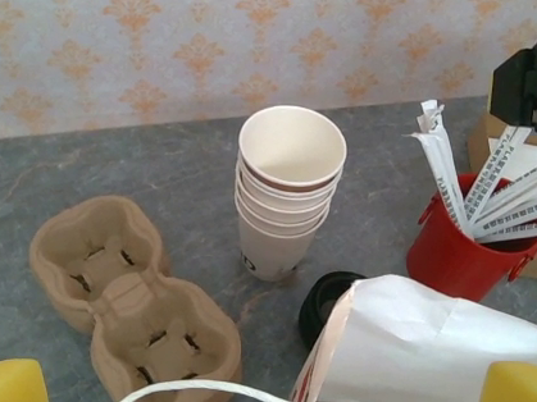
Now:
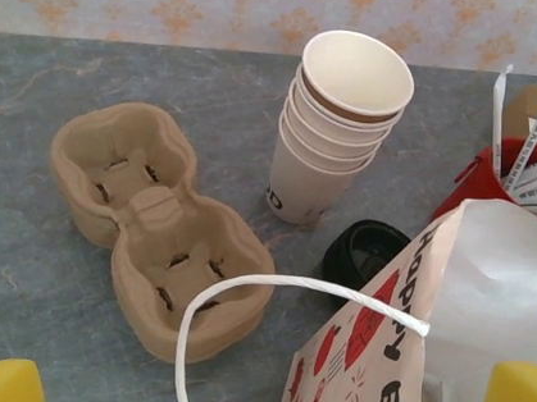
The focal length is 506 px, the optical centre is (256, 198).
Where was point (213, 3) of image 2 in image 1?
[174, 83]
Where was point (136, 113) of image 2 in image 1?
[104, 206]
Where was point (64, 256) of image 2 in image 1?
[58, 345]
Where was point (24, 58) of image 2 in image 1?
[10, 160]
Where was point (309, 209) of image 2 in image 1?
[280, 268]
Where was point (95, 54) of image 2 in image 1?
[74, 146]
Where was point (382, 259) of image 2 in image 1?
hidden
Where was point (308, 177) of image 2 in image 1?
[268, 242]
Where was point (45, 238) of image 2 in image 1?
[39, 330]
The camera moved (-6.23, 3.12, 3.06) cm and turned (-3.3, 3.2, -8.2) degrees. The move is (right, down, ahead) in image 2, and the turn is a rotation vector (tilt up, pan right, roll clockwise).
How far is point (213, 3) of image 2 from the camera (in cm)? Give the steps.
Match in image 1: (174, 83)
Lens distortion: small
Without the rotation = (174, 83) rotated by (3.3, -3.2, 8.2) degrees = (163, 38)
Parallax in x = 163 - 213 = -50 px
Pixels from centre = 163 - 256 = -93 px
Depth = (focal length · move right - pixels from centre · move ahead) / parallax = (506 · (-6.23) - (-93) · 3.06) / (-50) = (-3152.38 - (-284.58)) / (-50) = -2867.8 / (-50) = 57.4 cm
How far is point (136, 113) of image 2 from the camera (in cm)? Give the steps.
Match in image 1: (104, 206)
Lens distortion: small
Without the rotation = (104, 206) rotated by (3.3, -3.2, 8.2) degrees = (75, 153)
Parallax in x = 75 - 136 = -61 px
Pixels from centre = 75 - 256 = -181 px
Depth = (focal length · move right - pixels from centre · move ahead) / parallax = (506 · (-6.23) - (-181) · 3.06) / (-61) = (-3152.38 - (-553.86)) / (-61) = -2598.52 / (-61) = 42.6 cm
